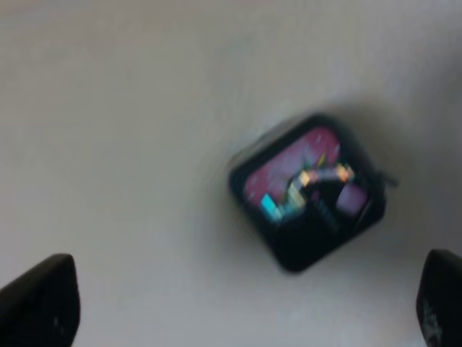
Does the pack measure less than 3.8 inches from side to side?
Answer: Yes.
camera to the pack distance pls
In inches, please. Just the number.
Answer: 5.9
